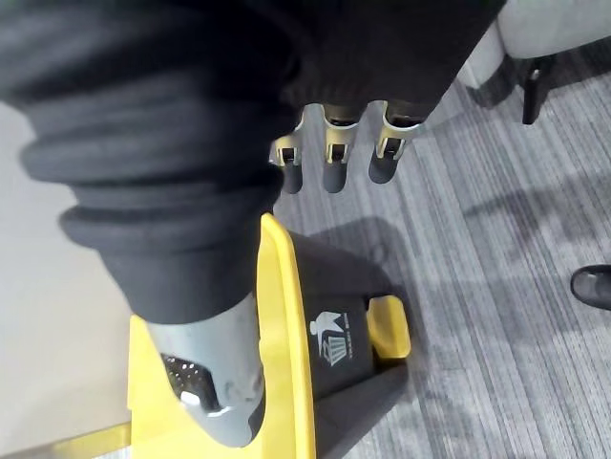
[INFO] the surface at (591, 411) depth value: 418 mm
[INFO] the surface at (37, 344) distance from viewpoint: 370 mm
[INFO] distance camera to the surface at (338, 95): 71 mm
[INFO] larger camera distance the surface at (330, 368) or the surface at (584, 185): the surface at (584, 185)
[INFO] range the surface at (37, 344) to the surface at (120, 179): 470 mm
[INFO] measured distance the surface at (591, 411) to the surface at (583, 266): 220 mm
